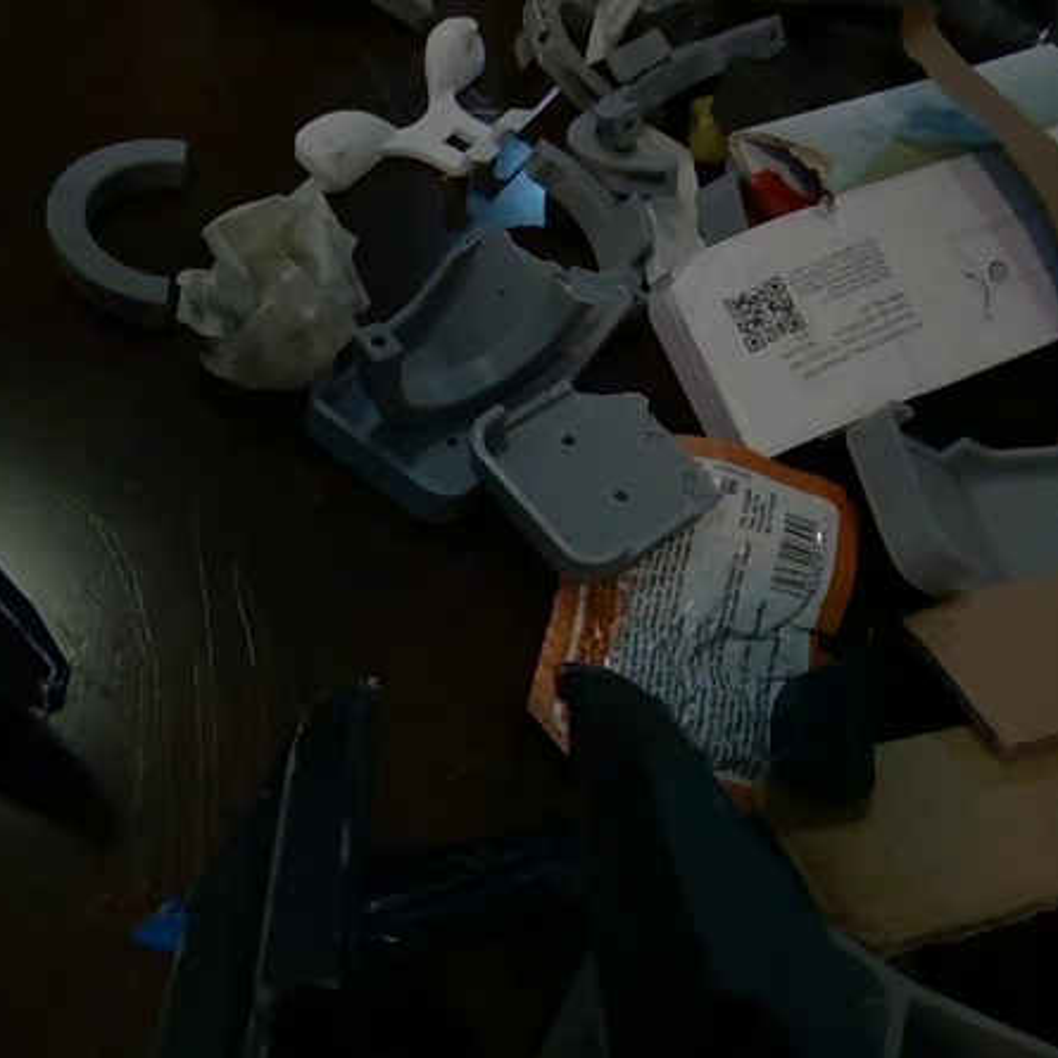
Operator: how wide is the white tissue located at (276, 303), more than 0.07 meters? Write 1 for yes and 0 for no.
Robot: 0
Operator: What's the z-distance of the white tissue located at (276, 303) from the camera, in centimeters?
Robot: Roughly 21.6 centimeters.
